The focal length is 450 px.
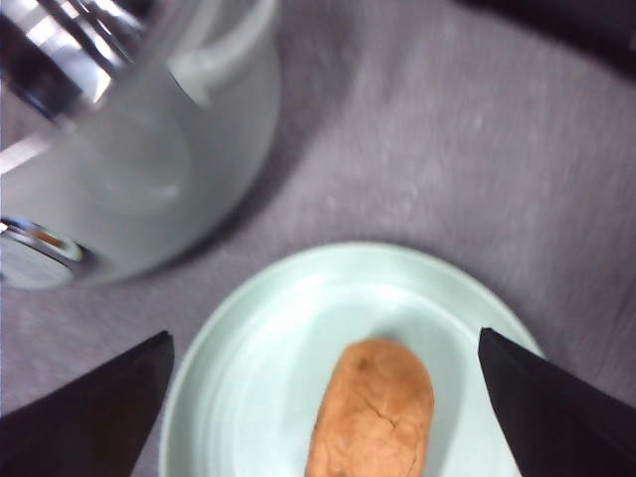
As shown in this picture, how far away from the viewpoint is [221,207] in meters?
0.270

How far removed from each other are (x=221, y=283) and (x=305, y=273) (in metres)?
0.066

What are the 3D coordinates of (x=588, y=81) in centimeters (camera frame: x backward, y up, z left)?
(-29.2, 10.1, -17.0)

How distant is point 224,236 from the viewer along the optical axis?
30.7 centimetres

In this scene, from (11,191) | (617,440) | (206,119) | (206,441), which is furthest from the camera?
(206,441)

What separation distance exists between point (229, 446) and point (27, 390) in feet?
0.494

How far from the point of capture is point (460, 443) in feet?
0.751

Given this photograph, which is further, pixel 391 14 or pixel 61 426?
pixel 391 14

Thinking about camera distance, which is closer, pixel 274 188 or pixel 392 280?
pixel 392 280

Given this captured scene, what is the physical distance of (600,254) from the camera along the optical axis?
25.2 centimetres

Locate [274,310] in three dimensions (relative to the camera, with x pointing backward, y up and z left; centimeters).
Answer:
(-26.6, -4.4, 3.1)

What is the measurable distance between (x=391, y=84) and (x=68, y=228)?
0.748ft

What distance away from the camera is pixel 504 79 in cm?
30.6

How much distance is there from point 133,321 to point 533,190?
26.7cm

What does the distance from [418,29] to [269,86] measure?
0.137 metres

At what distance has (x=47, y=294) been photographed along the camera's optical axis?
319mm

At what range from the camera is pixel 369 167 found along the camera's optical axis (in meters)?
0.304

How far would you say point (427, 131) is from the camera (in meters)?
0.304

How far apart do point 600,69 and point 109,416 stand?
1.098ft

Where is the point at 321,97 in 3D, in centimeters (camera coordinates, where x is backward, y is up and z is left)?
(-33.4, 10.4, 0.4)

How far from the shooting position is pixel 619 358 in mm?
231

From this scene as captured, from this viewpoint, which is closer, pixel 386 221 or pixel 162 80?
pixel 162 80

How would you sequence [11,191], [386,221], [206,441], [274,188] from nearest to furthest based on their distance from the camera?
1. [11,191]
2. [206,441]
3. [386,221]
4. [274,188]
